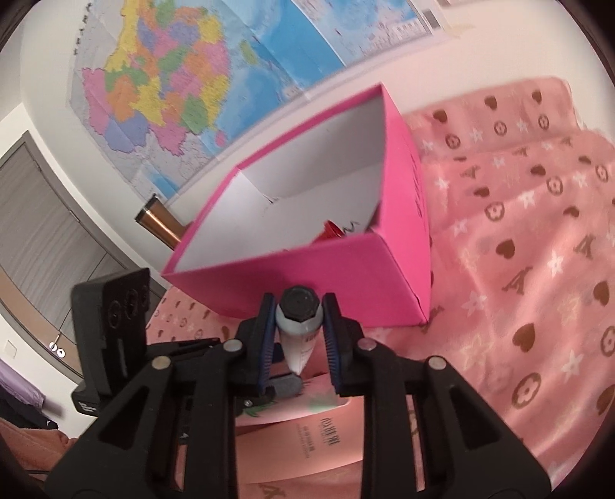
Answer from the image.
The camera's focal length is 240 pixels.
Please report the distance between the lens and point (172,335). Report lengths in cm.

37.3cm

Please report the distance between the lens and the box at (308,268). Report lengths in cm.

12.9cm

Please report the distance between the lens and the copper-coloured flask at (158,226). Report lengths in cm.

51.6cm

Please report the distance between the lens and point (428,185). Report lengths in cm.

23.5cm

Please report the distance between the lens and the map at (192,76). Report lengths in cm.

32.2cm

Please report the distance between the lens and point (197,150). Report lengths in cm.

46.4cm

